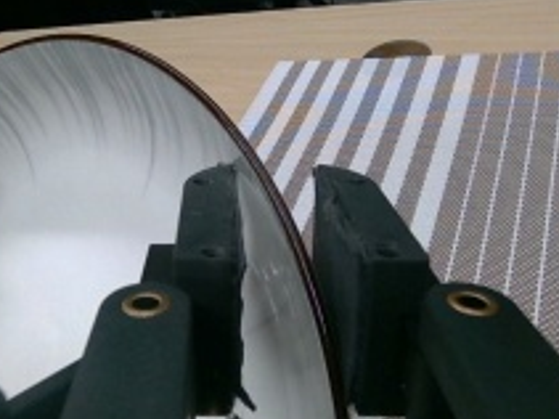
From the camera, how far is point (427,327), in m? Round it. It's 0.07 m away.
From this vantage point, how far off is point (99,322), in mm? 66 mm from the camera.
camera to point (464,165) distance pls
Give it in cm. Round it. About 33 cm from the camera.
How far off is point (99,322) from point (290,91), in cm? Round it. Best guess: 37 cm.
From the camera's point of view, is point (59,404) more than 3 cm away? yes
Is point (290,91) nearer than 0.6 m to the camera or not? yes
